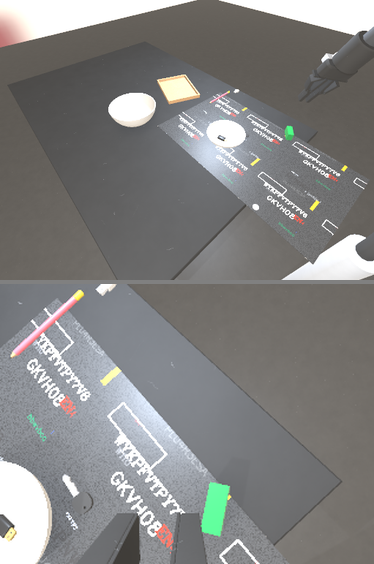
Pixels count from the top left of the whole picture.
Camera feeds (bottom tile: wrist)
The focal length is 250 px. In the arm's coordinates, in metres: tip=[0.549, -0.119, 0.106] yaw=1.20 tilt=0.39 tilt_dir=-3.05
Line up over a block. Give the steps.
Block: at (215, 509)
Going straight down, the gripper lands at: (203, 514)
Error right in the picture ≈ 0.012 m
Error up in the picture ≈ 0.006 m
Picture right, in the arm's axes = (cos(yaw), sin(yaw)) = (cos(1.20), sin(1.20)) = (0.362, 0.932)
Picture up, in the arm's axes = (-sin(yaw), cos(yaw)) = (-0.932, 0.362)
Move = error right * picture right + error up * picture up = 0.012 * (0.362, 0.932) + 0.006 * (-0.932, 0.362) = (-0.001, 0.013) m
Target = tip + move = (0.549, -0.119) + (-0.001, 0.013) = (0.548, -0.106) m
Distance to move = sqrt((-0.001)^2 + 0.013^2) = 0.013 m
Lined up before the move (within 0.02 m)? 0.013 < 0.02, so yes
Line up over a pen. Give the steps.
Pen: at (47, 324)
Going straight down, the gripper lands at: (203, 514)
Error right in the picture ≈ -0.232 m
Error up in the picture ≈ 0.264 m
Picture right, in the arm's axes = (cos(yaw), sin(yaw)) = (cos(1.20), sin(1.20)) = (0.362, 0.932)
Picture up, in the arm's axes = (-sin(yaw), cos(yaw)) = (-0.932, 0.362)
Move = error right * picture right + error up * picture up = -0.232 * (0.362, 0.932) + 0.264 * (-0.932, 0.362) = (-0.330, -0.121) m
Target = tip + move = (0.549, -0.119) + (-0.330, -0.121) = (0.219, -0.240) m
Distance to move = sqrt((-0.330)^2 + (-0.121)^2) = 0.351 m
Lined up before the move (within 0.02 m)? 0.351 >= 0.02, so no
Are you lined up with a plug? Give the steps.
Plug: at (2, 526)
Going straight down, the gripper lands at: (203, 514)
Error right in the picture ≈ -0.252 m
Error up in the picture ≈ -0.020 m
Picture right, in the arm's axes = (cos(yaw), sin(yaw)) = (cos(1.20), sin(1.20)) = (0.362, 0.932)
Picture up, in the arm's axes = (-sin(yaw), cos(yaw)) = (-0.932, 0.362)
Move = error right * picture right + error up * picture up = -0.252 * (0.362, 0.932) + (-0.020) * (-0.932, 0.362) = (-0.073, -0.242) m
Target = tip + move = (0.549, -0.119) + (-0.073, -0.242) = (0.476, -0.361) m
Distance to move = sqrt((-0.073)^2 + (-0.242)^2) = 0.253 m
Lined up (within 0.02 m)? 0.253 >= 0.02, so no
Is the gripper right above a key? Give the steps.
Key: at (78, 498)
Going straight down, the gripper lands at: (203, 514)
Error right in the picture ≈ -0.159 m
Error up in the picture ≈ 0.015 m
Picture right, in the arm's axes = (cos(yaw), sin(yaw)) = (cos(1.20), sin(1.20)) = (0.362, 0.932)
Picture up, in the arm's axes = (-sin(yaw), cos(yaw)) = (-0.932, 0.362)
Move = error right * picture right + error up * picture up = -0.159 * (0.362, 0.932) + 0.015 * (-0.932, 0.362) = (-0.072, -0.143) m
Target = tip + move = (0.549, -0.119) + (-0.072, -0.143) = (0.477, -0.262) m
Distance to move = sqrt((-0.072)^2 + (-0.143)^2) = 0.160 m
Lined up (within 0.02 m)? 0.160 >= 0.02, so no
